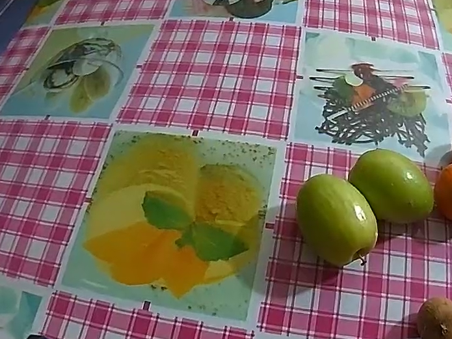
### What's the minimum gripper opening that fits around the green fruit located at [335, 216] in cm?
5 centimetres.

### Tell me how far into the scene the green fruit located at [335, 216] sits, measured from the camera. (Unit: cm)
19 centimetres.

